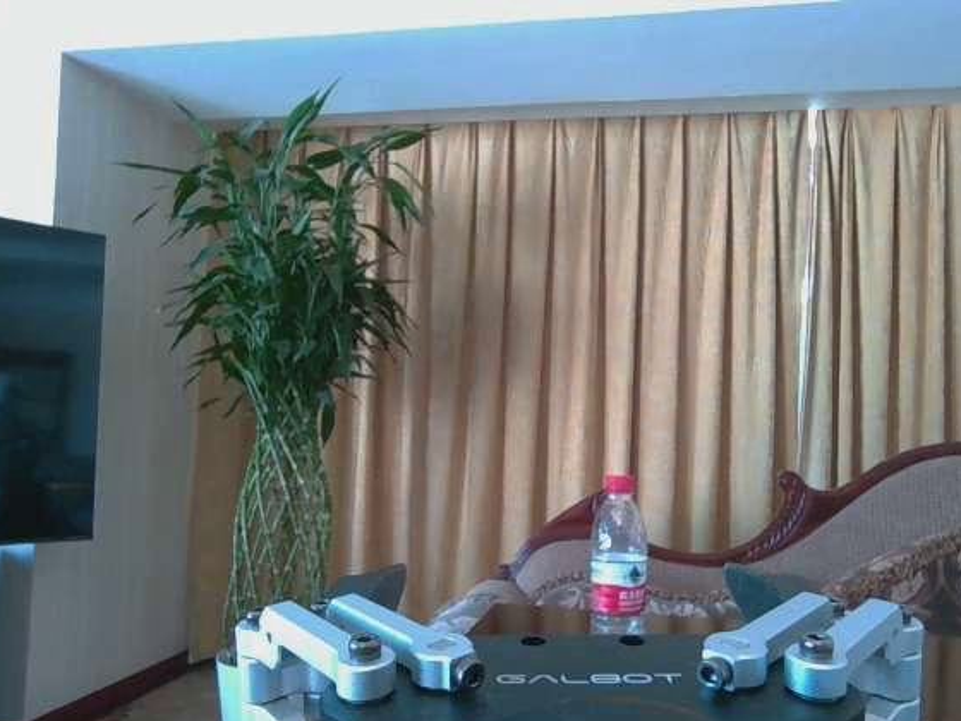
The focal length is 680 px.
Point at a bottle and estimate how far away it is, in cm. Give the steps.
Position in the image: (620, 539)
Opposite edges: (592, 554), (646, 554)
Apparent size = 646 − 592 = 54 px
True size ≈ 5.7 cm
Distance from the camera = focal length × true size ÷ apparent size = 680 × 5.7 ÷ 54 = 71.8 cm
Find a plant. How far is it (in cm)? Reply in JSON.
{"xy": [296, 308], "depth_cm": 206.1}
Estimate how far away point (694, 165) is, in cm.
266.1
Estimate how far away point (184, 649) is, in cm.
288.4
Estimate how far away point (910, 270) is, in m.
2.545
